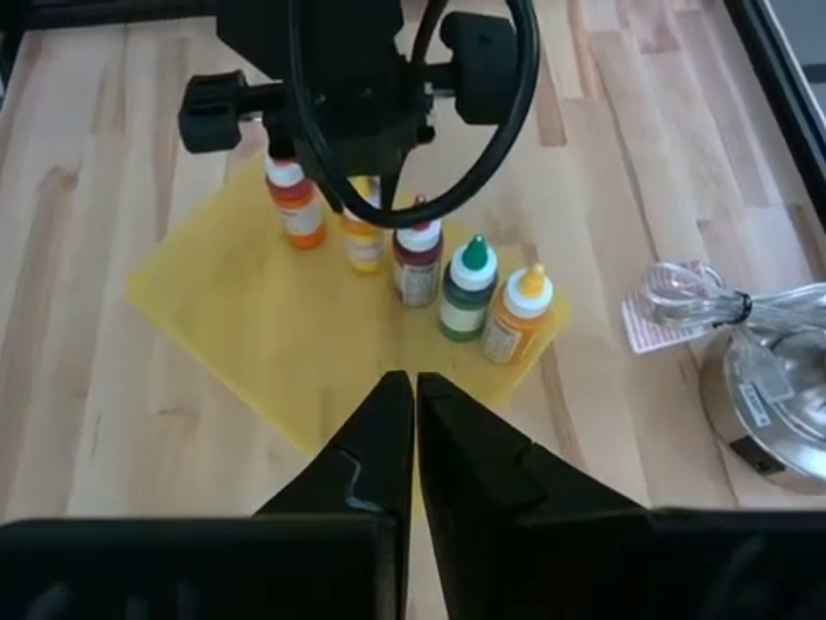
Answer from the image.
Query: Pick the yellow tray at <296, 326> as your reference: is the cap at <472, 272> to the left or to the right in the frame?
Result: right
Query: Camera directions only: what left/right, up/down and forward/back move takes the small bottle at <515, 319> to the yellow tray at <296, 326>?
Result: 14.5 centimetres left, 0.7 centimetres down and 9.4 centimetres forward
Query: Is a gripper opening of 7 centimetres wide enough to fit around the cap at <472, 272>?
Result: yes
